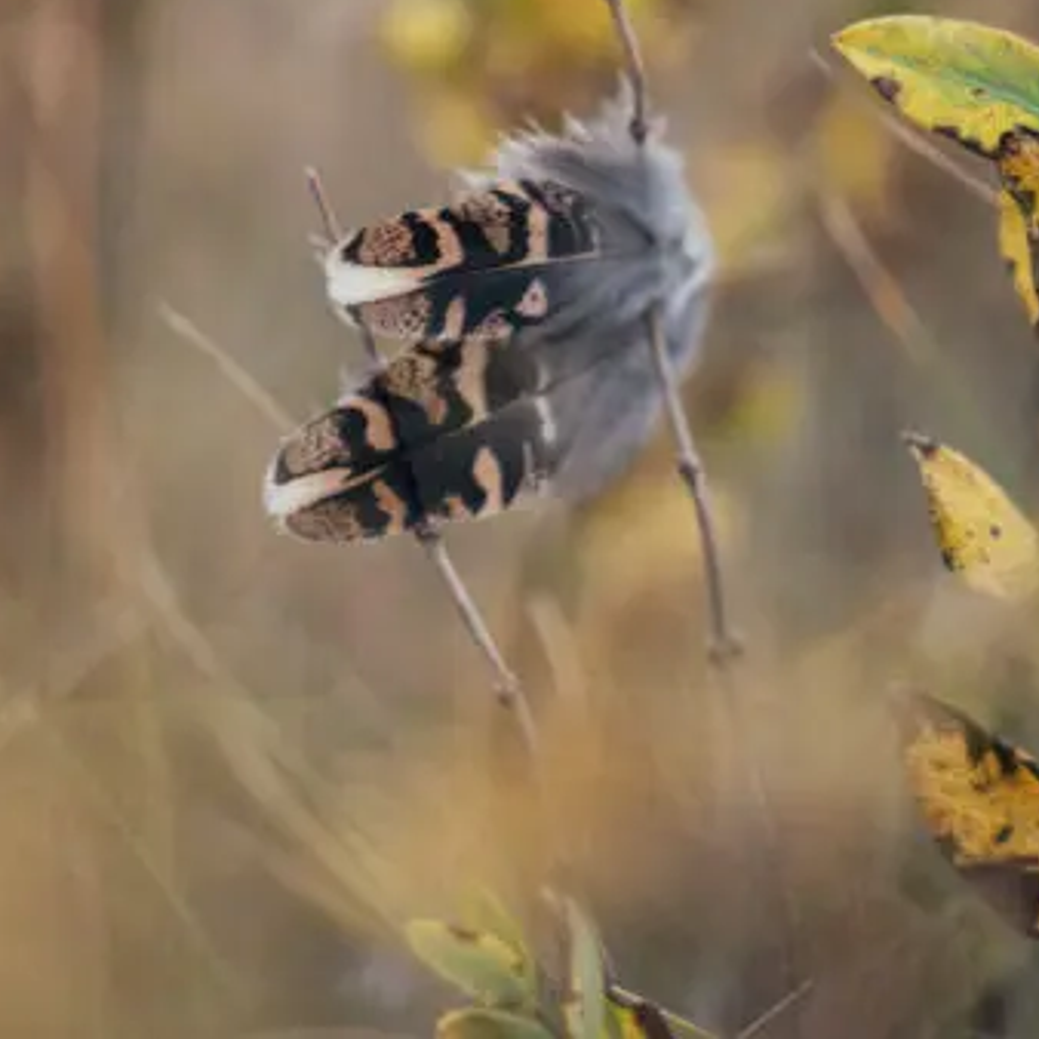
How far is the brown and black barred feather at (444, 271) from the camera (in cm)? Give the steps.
Endpoints: (332, 304), (588, 209)
Physical span: about 3.4 cm
Span in pixels = sqrt((588 - 332)^2 + (304 - 209)^2) = 273 px
Focal length: about 11990 px
Distance = focal length * physical span / span in pixels = 11990 * 3.4 / 273 = 149.3 cm
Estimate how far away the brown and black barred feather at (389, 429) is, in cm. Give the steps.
Endpoints: (264, 477), (545, 408)
Physical span: about 3.6 cm
Span in pixels = sqrt((545 - 264)^2 + (477 - 408)^2) = 289 px
Distance = focal length * physical span / span in pixels = 11990 * 3.6 / 289 = 149.4 cm
